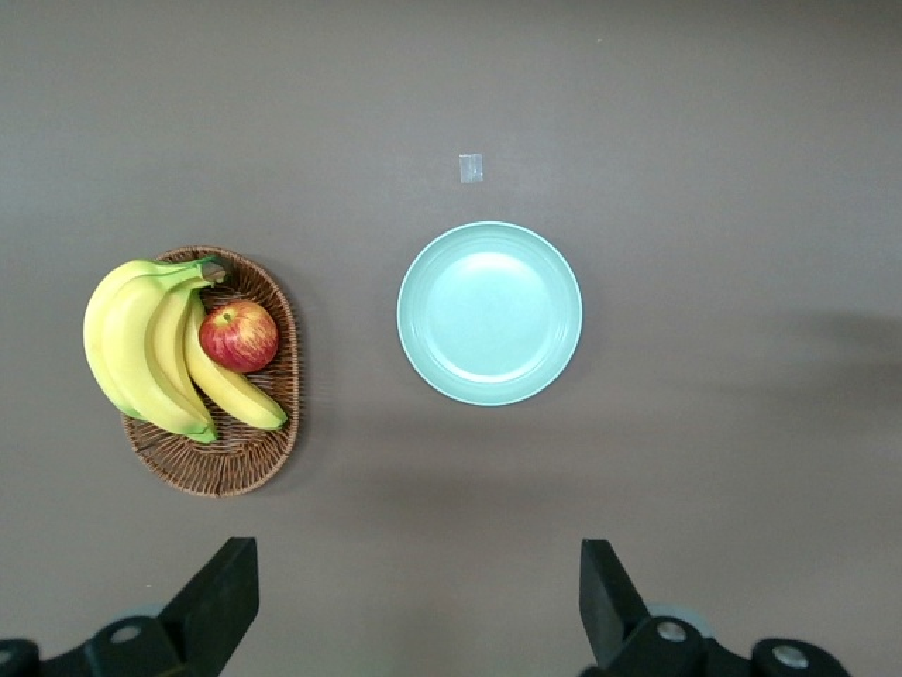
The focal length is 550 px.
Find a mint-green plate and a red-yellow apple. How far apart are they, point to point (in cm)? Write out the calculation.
Mint-green plate: at (489, 302), depth ≈ 60.4 cm
Red-yellow apple: at (240, 334), depth ≈ 55.8 cm
Difference in the image plane ≈ 26.1 cm
Depth difference = 60.4 − 55.8 = 4.6 cm
Straight-line distance = √(difference in the image plane² + depth difference²) = √(26.1² + 4.6²) = 26.5 cm
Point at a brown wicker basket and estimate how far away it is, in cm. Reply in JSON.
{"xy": [236, 464], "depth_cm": 63.3}
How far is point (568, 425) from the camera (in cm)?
61.9
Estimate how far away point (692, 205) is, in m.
0.59
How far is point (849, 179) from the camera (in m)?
0.58
